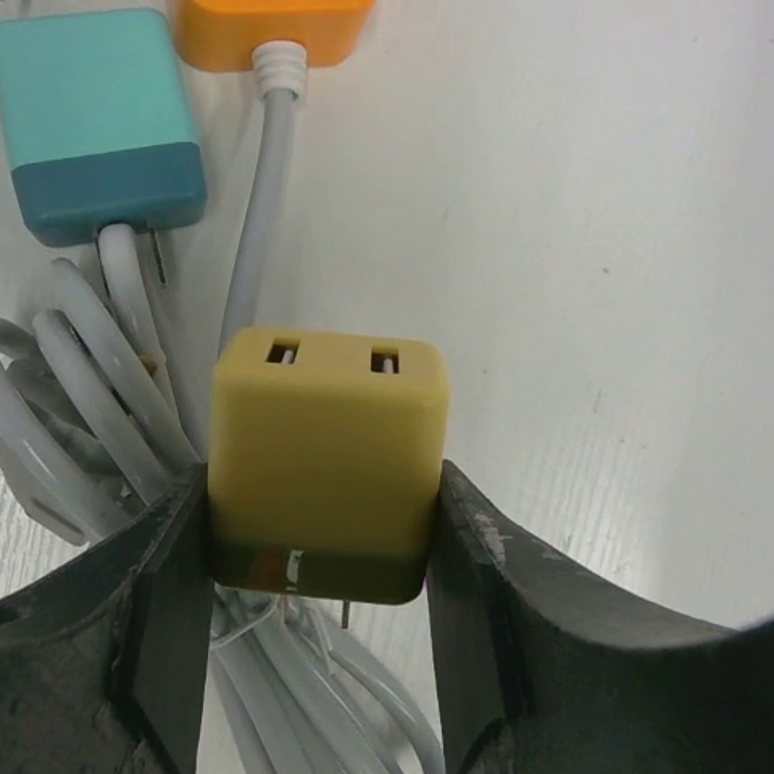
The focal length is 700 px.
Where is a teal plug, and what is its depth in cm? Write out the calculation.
Pixel: (97, 121)
Endpoints: (5, 141), (189, 105)
Size in pixels = sqrt((189 - 5)^2 + (141 - 105)^2) = 187 px
Actual size ≈ 4.0 cm
Depth = focal length * actual size / size in pixels = 700 * 4.0 / 187 = 15.0 cm
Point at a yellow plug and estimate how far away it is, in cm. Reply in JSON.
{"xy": [328, 444], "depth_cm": 11.6}
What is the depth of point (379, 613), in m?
0.196
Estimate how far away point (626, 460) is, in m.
0.213
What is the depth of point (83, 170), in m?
0.152
